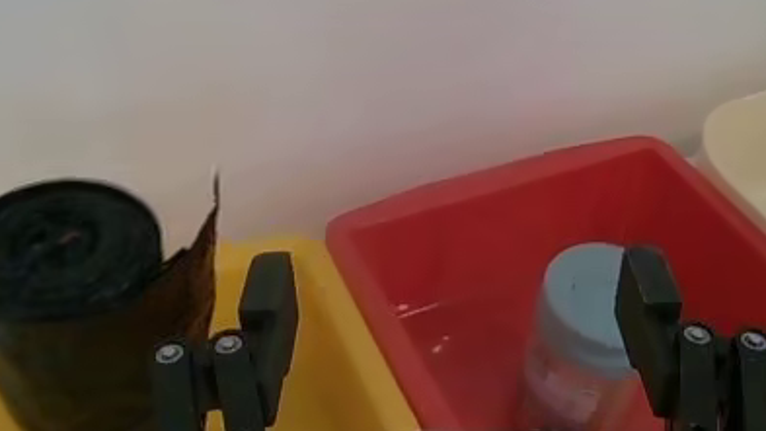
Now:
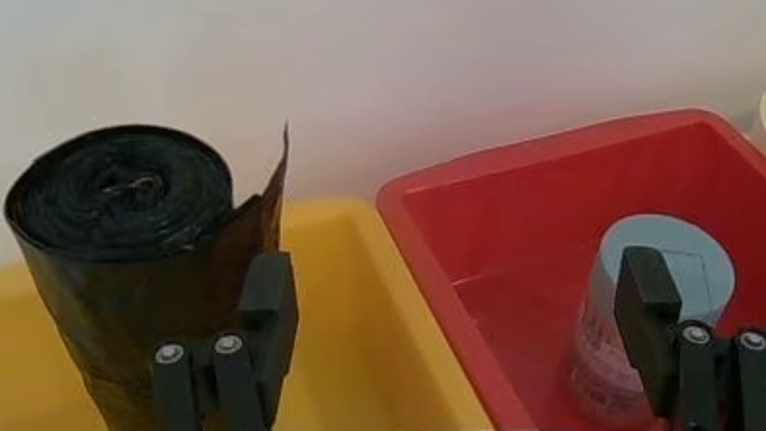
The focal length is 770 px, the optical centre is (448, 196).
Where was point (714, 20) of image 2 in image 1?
[654, 50]
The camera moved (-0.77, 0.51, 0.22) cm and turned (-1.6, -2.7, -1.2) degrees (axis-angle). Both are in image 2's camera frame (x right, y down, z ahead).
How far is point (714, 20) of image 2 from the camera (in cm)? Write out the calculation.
In image 1: (654, 50)
Lens distortion: small
Without the rotation = (654, 50) rotated by (1.6, 2.7, 1.2) degrees = (698, 30)
Disparity in x = 698 - 714 = -16 px
Pixels from centre = 698 - 448 = 250 px
Depth = (focal length * move right - pixels from centre * move ahead) / disparity = (770 * (-0.77) - 250 * 0.22) / (-16) = (-592.9 - 55) / (-16) = -647.9 / (-16) = 40.5 cm
